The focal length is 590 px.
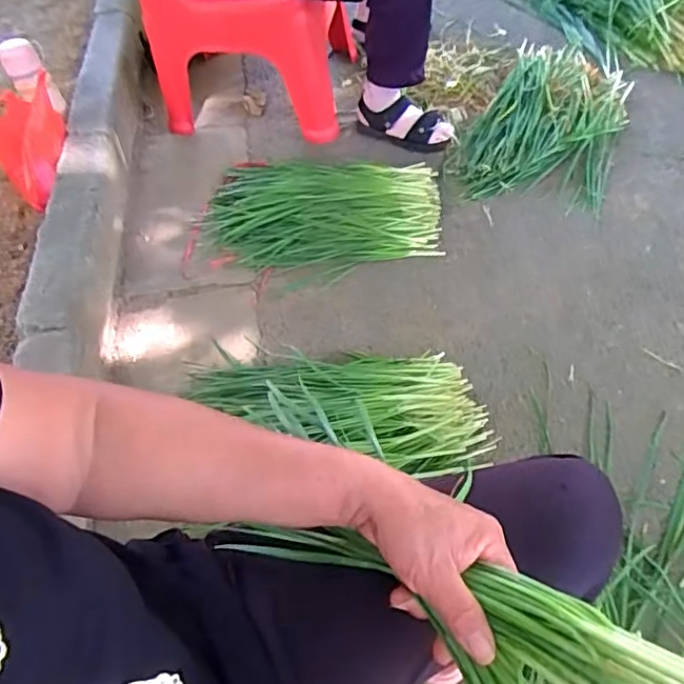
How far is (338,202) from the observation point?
1162 millimetres

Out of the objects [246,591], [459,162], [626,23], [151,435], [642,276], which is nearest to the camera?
[151,435]

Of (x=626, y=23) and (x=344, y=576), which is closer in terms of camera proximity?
(x=344, y=576)

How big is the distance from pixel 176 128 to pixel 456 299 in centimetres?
79.7

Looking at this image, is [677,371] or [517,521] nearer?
[517,521]

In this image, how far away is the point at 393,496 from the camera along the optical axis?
37.0 cm

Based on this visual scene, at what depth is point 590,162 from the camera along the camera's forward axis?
121.7 centimetres

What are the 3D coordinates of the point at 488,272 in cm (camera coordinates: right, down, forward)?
(28.0, -13.4, 110.7)

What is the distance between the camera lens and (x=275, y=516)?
0.40m

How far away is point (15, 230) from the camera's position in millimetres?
1257

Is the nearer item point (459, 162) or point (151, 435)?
point (151, 435)

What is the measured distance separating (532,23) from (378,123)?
687 mm

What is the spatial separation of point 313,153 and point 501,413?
29.89 inches

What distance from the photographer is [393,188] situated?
114.7 centimetres

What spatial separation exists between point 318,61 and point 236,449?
1.05 m

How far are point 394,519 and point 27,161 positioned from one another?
1190mm

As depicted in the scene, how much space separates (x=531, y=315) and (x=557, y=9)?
3.446 feet

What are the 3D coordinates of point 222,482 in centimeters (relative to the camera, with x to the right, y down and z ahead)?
(-7.4, 8.8, 38.5)

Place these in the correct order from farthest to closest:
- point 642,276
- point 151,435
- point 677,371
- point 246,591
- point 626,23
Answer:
point 626,23 > point 642,276 > point 677,371 > point 246,591 > point 151,435

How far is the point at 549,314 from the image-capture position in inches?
41.17

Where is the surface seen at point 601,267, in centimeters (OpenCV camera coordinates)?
(49.6, -14.2, 109.8)

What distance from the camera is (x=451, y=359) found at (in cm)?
100.6

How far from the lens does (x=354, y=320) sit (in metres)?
1.07
